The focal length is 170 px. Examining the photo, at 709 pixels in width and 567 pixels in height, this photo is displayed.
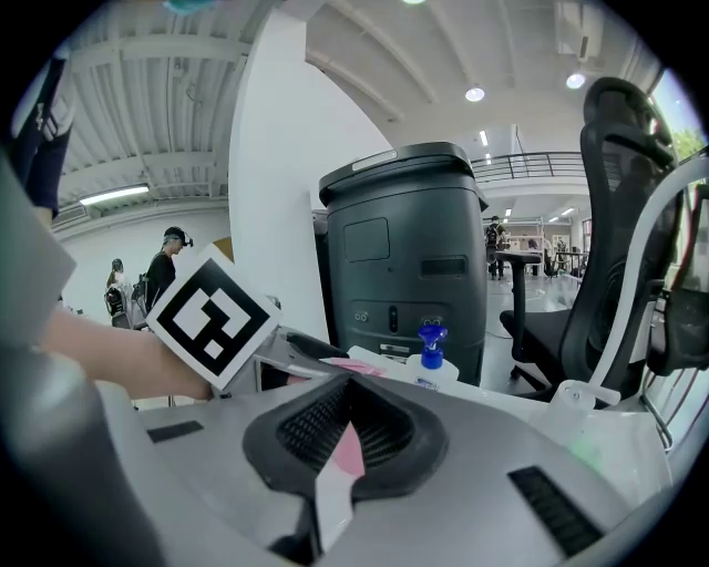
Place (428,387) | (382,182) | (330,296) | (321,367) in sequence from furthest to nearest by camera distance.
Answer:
(330,296), (382,182), (428,387), (321,367)

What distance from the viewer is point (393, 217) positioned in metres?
0.444

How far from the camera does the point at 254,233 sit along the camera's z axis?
0.393m

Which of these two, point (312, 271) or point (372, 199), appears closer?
point (372, 199)

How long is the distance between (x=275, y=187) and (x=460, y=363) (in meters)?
0.768

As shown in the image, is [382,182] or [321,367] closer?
[321,367]

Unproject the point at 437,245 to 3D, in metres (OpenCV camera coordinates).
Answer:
(0.216, -0.110, 0.410)

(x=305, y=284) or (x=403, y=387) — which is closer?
(x=403, y=387)

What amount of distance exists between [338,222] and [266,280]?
0.293 meters

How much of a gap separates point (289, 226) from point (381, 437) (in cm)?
52.1

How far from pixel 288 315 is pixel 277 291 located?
0.268 feet

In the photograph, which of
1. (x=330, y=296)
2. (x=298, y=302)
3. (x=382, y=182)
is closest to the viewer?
(x=382, y=182)

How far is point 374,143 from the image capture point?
1934 mm

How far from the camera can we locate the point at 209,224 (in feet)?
8.289

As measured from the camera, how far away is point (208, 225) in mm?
2517

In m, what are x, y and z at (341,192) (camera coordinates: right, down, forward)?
(-0.043, -0.306, 0.496)

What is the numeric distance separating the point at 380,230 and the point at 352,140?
196.1cm

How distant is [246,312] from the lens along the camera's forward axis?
3.47 inches

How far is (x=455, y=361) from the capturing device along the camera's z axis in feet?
1.461

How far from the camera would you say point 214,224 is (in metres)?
2.589

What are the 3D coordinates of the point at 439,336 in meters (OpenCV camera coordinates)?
(0.109, 0.064, 0.200)

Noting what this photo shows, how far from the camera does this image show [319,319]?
1.899 ft

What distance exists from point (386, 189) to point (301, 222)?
27.4 cm
